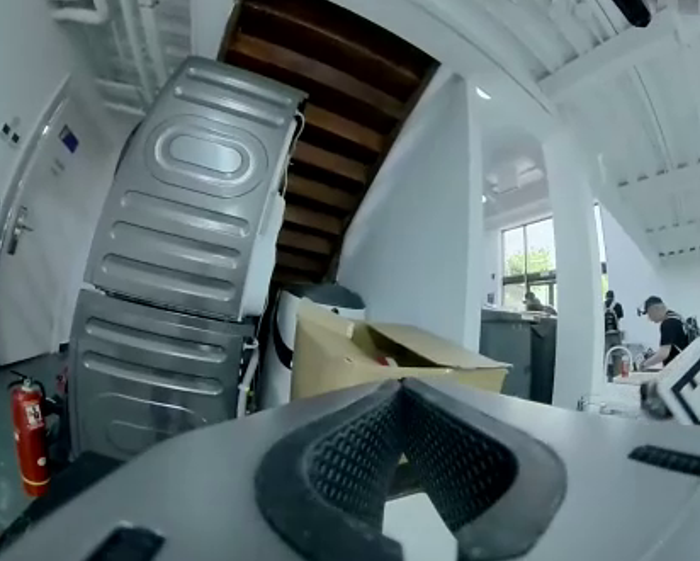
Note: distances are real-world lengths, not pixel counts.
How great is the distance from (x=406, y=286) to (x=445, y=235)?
387mm

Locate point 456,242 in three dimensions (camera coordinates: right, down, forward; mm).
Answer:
(485, -174, 1098)

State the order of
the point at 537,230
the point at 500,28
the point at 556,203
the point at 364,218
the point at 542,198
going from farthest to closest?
the point at 537,230 > the point at 542,198 > the point at 364,218 > the point at 556,203 > the point at 500,28

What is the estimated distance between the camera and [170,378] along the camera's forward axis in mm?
641

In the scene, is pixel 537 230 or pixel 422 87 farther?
pixel 537 230

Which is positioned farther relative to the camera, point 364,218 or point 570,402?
point 364,218

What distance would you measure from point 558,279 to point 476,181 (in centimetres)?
88.1

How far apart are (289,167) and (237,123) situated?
3.792 feet

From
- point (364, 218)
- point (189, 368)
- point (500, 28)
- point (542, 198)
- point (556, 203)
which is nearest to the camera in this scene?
point (189, 368)

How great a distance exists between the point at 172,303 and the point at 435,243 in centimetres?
111.9

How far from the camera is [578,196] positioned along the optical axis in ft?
3.892

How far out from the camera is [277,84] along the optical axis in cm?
78.5

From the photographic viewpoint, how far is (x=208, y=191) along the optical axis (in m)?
0.713

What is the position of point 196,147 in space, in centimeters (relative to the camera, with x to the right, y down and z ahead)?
(-49.0, -39.8, 69.6)

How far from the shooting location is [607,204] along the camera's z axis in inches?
73.52

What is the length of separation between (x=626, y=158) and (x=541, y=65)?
1.552 m

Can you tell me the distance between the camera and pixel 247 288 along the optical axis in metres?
0.770

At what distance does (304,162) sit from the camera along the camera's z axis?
171.5 centimetres

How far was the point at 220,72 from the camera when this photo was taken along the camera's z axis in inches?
27.92

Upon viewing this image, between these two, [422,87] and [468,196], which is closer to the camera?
[468,196]

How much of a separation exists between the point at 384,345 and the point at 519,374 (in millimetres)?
836

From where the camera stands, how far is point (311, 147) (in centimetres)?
170.8

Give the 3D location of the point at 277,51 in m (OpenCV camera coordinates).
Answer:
(-0.485, -1.334, 1.194)
